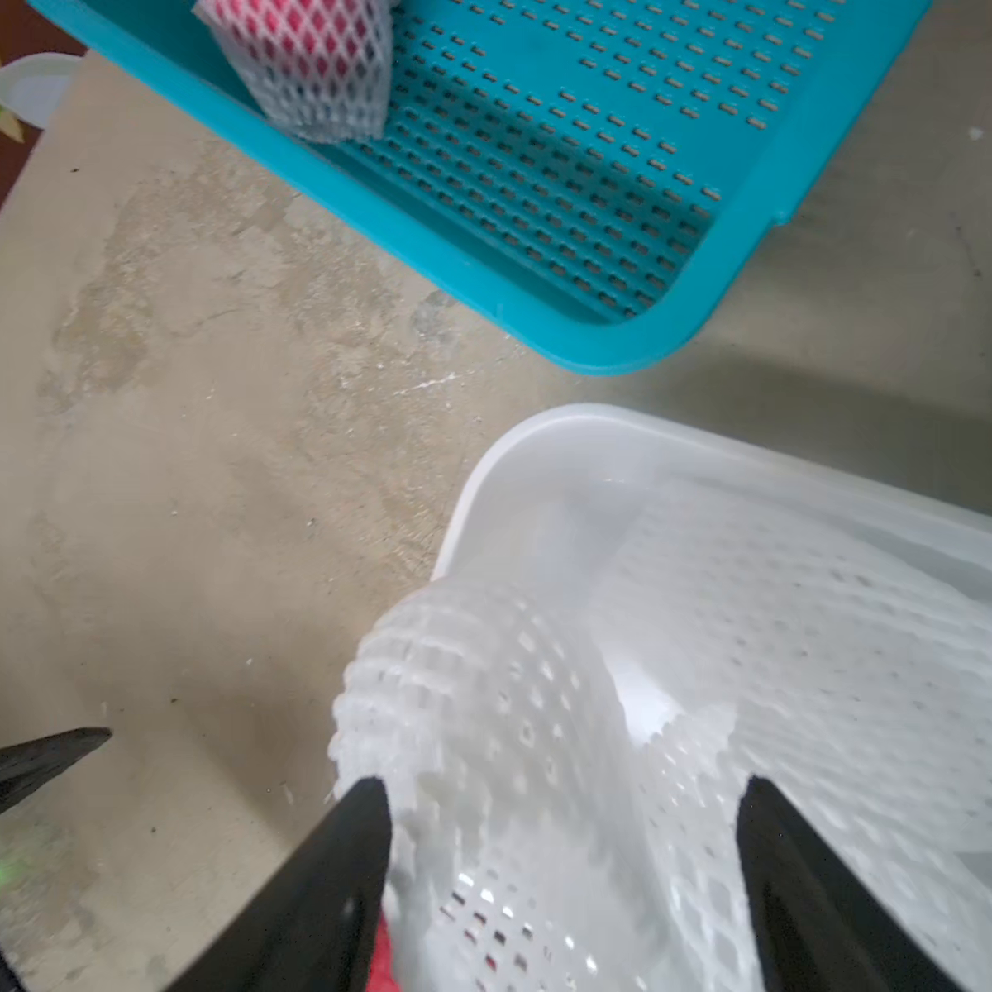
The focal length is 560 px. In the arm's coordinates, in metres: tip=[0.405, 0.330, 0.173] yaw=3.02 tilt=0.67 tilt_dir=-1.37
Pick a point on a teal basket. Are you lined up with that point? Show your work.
Teal basket: at (603, 142)
Going straight down, the gripper lands at: (648, 681)
Gap right in the image ≈ -0.017 m
Gap up in the image ≈ 0.239 m
Image right, in the arm's axes = (cos(yaw), sin(yaw)) = (cos(3.02), sin(3.02)) = (-0.993, 0.121)
Image up, in the arm's axes = (-sin(yaw), cos(yaw)) = (-0.121, -0.993)
Move = gap right · image right + gap up · image up = -0.017 · (-0.993, 0.121) + 0.239 · (-0.121, -0.993) = (-0.012, -0.239) m
Goal = tip + move = (0.405, 0.330) + (-0.012, -0.239) = (0.393, 0.091) m
Length of the move = √((-0.012)² + (-0.239)²) = 0.239 m
Lined up (within 0.02 m)? 0.239 ≥ 0.02, so no
